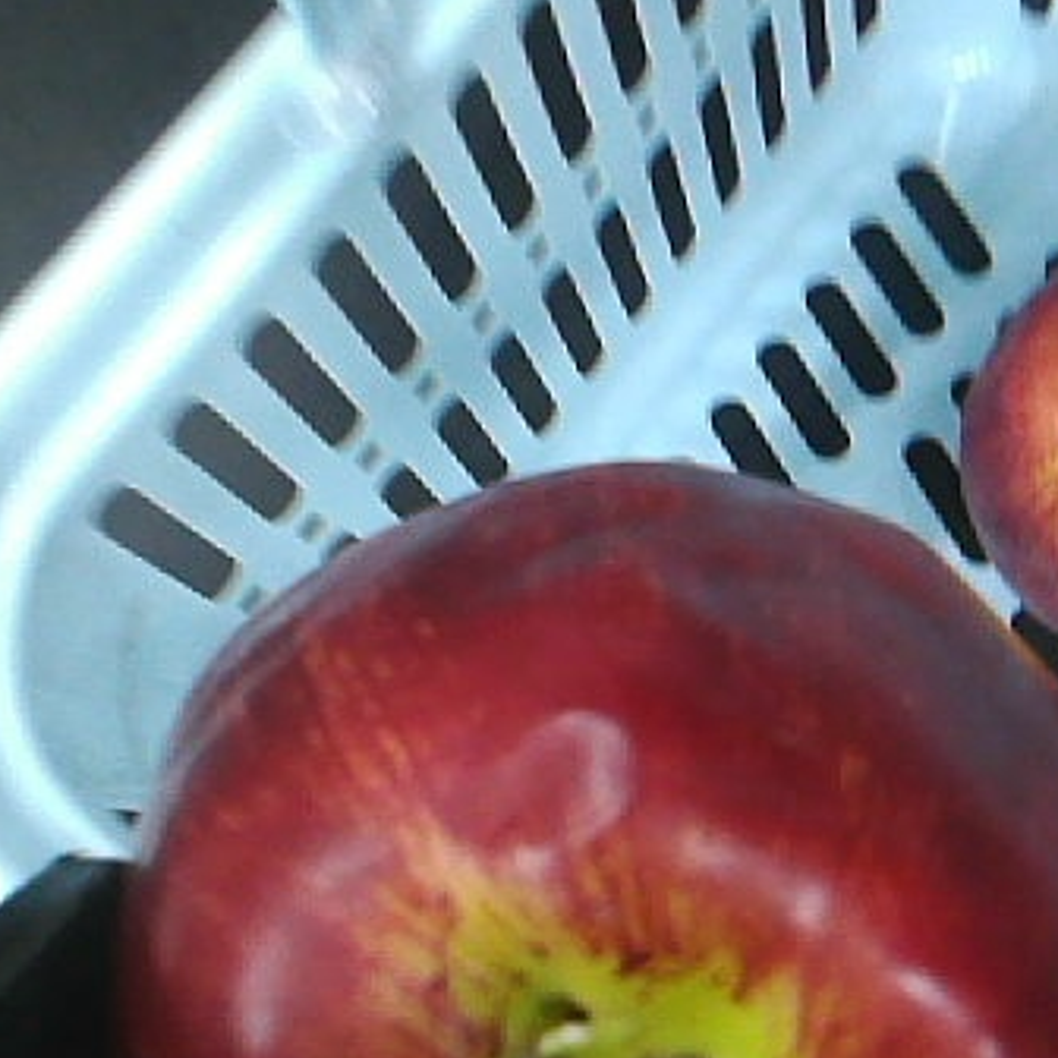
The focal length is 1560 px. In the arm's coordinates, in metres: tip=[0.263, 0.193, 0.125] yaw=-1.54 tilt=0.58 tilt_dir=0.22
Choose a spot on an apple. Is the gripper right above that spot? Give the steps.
Apple: at (640, 955)
Where the gripper would land: (655, 980)
Error right in the image ≈ 0.002 m
Error up in the image ≈ 0.002 m
Image right, in the arm's axes = (cos(yaw), sin(yaw)) = (cos(-1.54), sin(-1.54)) = (0.031, -1.000)
Image up, in the arm's axes = (-sin(yaw), cos(yaw)) = (1.000, 0.031)
Move = error right × image right + error up × image up = 0.002 × (0.031, -1.000) + 0.002 × (1.000, 0.031) = (0.002, -0.002) m
Target = tip + move = (0.263, 0.193) + (0.002, -0.002) = (0.265, 0.191) m
Distance to move = √(0.002² + (-0.002)²) = 0.003 m
Lined up (within 0.02 m)? 0.003 < 0.02, so yes
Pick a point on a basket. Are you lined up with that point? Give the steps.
Basket: at (678, 168)
Where the gripper would land: (655, 980)
Error right in the image ≈ -0.014 m
Error up in the image ≈ 0.151 m
Image right, in the arm's axes = (cos(yaw), sin(yaw)) = (cos(-1.54), sin(-1.54)) = (0.031, -1.000)
Image up, in the arm's axes = (-sin(yaw), cos(yaw)) = (1.000, 0.031)
Move = error right × image right + error up × image up = -0.014 × (0.031, -1.000) + 0.151 × (1.000, 0.031) = (0.151, 0.019) m
Target = tip + move = (0.263, 0.193) + (0.151, 0.019) = (0.414, 0.212) m
Distance to move = √(0.151² + 0.019²) = 0.152 m
Lined up (within 0.02 m)? 0.152 ≥ 0.02, so no
